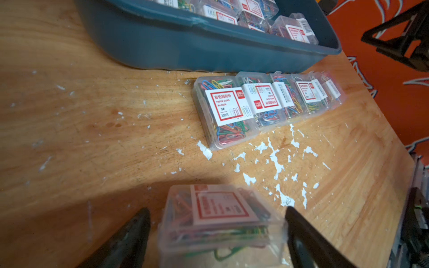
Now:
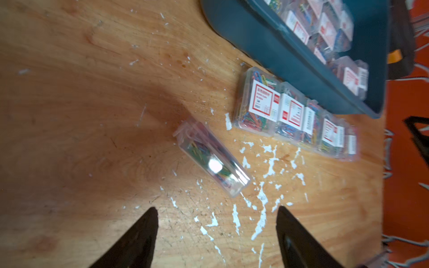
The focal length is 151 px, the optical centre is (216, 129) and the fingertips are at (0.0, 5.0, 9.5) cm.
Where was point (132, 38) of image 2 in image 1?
[30, 135]
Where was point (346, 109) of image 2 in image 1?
[309, 61]
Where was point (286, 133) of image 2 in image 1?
[269, 120]
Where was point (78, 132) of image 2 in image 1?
out of view
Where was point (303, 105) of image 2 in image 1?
[270, 83]
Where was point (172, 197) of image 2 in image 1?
out of view
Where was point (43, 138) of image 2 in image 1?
out of view
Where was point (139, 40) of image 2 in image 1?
[41, 133]
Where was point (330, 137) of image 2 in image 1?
[311, 95]
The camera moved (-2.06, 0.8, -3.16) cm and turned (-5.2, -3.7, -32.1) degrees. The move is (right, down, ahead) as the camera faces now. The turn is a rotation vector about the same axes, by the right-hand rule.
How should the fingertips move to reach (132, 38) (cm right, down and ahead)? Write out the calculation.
Same point in image 1: (30, 135)
Lens distortion: small
Corrected for the turn = (30, 135) rotated by (5.2, 3.7, 32.1) degrees = (75, 29)
Shift in x = 75 - 132 = -57 px
Pixels from centre = 75 - 216 = -141 px
Depth = (focal length × move right - pixels from centre × move ahead) / shift = (151 × (-2.06) - (-141) × (-3.16)) / (-57) = (-311.06 - 445.56) / (-57) = -756.62 / (-57) = 13.3 cm
Right of the camera ≈ -7.5 cm
Down from the camera ≈ -7.6 cm
Offset = (right, down, depth) - fingertips = (-7.5, -7.6, 13.3) - (0.0, 5.0, 9.5) = (-7.5, -12.6, 3.8) cm
Would closing now pinch that exact spot? no
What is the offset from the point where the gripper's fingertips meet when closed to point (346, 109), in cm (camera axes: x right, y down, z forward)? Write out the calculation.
Same point in image 1: (309, 61)
Lens distortion: small
Corrected for the turn = (309, 61) rotated by (5.2, 3.7, 32.1) degrees = (354, 109)
Shift in x = 354 - 346 = 8 px, too small to triangulate
Estimated depth ≈ 23.0 cm
Right of the camera ≈ 19.9 cm
Down from the camera ≈ -2.9 cm
Offset = (right, down, depth) - fingertips = (19.9, -2.9, 23.0) - (0.0, 5.0, 9.5) = (19.9, -7.9, 13.5) cm
Would closing now pinch that exact spot? no
